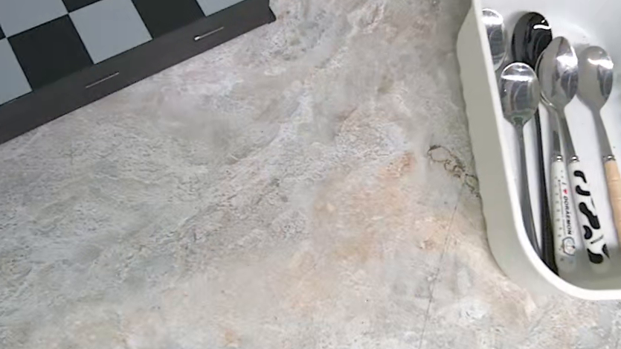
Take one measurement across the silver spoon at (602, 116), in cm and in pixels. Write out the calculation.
True span ≈ 15.9 cm
Edges: (593, 45), (620, 247)
Apparent span = sqrt((620 - 593)^2 + (247 - 45)^2) = 204 px
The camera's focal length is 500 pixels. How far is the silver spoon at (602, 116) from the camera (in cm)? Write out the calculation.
Depth = focal length * true span / apparent span = 500 * 15.9 / 204 = 39.0 cm
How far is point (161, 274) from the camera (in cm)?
33.0
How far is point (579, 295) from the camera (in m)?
0.31
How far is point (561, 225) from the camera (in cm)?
38.0
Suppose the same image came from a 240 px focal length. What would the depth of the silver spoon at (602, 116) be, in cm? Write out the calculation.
Depth = focal length * true span / apparent span = 240 * 15.9 / 204 = 18.7 cm
